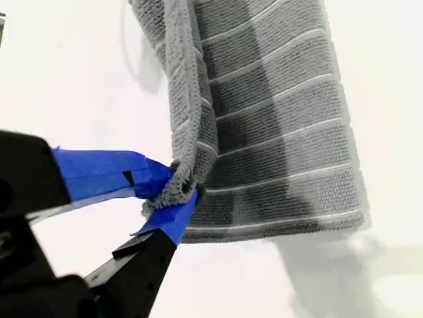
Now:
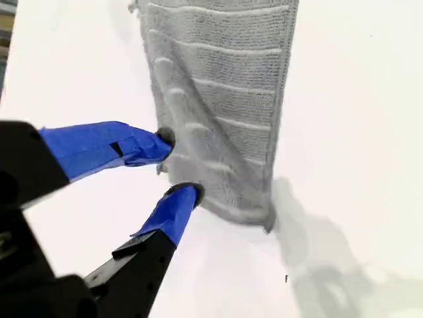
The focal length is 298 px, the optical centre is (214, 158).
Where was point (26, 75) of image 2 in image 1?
[27, 104]
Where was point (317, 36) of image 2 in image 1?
out of view
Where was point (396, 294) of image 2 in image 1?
out of view
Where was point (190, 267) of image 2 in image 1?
out of view
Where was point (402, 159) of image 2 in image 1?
out of view
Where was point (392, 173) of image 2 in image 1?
out of view
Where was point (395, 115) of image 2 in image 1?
out of view
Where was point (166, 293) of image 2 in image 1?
out of view
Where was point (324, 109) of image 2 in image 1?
out of view
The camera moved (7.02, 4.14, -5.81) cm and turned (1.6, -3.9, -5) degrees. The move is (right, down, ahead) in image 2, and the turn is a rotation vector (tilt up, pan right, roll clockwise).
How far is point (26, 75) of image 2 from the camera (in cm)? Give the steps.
Match in image 1: (27, 104)
Lens distortion: small
Corrected for the turn = (27, 104) rotated by (-1.6, 3.9, 5) degrees = (60, 100)
Parallax in x = 60 - 26 = 34 px
Pixels from centre = 60 - 214 = -154 px
Depth = (focal length * move right - pixels from centre * move ahead) / parallax = (298 * 7.02 - (-154) * (-5.81)) / 34 = (2091.96 - 894.74) / 34 = 1197.22 / 34 = 35.2 cm
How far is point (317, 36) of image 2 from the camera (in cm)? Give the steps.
Match in image 1: out of view, so can't triangulate
Estimated depth: about 17.1 cm
